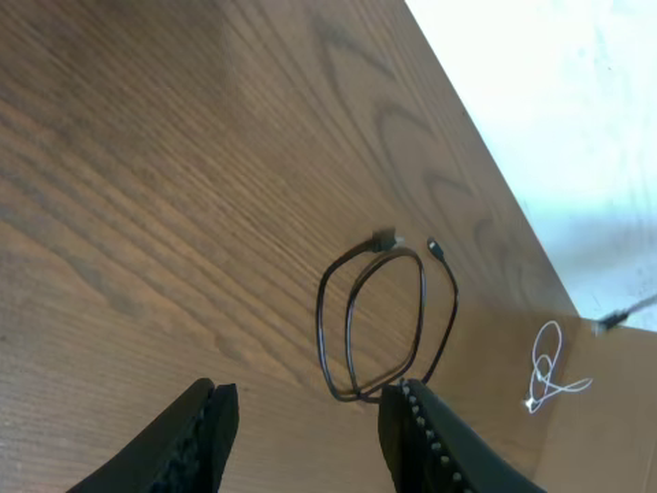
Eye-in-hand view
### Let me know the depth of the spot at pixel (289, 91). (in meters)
0.327

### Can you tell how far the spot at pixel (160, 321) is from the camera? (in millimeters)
276

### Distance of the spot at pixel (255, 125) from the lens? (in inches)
12.2

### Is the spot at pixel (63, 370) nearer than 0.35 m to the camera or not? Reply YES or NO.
YES

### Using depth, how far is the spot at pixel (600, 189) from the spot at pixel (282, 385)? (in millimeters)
459

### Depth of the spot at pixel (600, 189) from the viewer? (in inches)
22.0

